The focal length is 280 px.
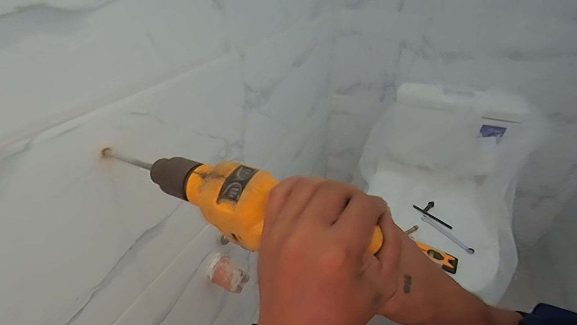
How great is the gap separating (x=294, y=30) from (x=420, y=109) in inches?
21.12

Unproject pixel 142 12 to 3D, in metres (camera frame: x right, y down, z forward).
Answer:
(-0.177, -0.182, 0.333)

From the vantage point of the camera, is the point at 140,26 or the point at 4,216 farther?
the point at 140,26

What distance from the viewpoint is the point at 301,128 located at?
1245 mm

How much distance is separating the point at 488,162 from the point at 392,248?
904 mm

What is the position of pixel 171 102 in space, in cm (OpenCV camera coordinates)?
(-17.2, -8.8, 40.5)

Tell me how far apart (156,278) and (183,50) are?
361 millimetres

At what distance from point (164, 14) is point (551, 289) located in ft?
5.131

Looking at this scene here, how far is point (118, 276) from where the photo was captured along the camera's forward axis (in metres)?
0.394

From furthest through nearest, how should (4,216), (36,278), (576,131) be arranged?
(576,131) → (36,278) → (4,216)

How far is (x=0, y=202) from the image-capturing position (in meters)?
0.255

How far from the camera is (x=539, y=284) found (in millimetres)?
1103

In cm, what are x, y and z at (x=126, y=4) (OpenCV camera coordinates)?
(-18.6, -18.1, 31.5)

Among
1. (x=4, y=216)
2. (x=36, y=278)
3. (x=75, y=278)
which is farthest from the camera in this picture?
(x=75, y=278)

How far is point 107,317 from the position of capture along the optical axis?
39.1cm

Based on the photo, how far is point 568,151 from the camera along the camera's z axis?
2.677 feet

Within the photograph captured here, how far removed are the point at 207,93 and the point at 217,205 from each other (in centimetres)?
29.0

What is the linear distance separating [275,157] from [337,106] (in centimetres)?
41.1

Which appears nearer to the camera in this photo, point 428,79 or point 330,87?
point 428,79

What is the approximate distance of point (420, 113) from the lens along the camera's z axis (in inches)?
34.76

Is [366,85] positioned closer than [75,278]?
No

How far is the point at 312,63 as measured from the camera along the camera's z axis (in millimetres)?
1064

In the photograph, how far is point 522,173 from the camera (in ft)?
2.940
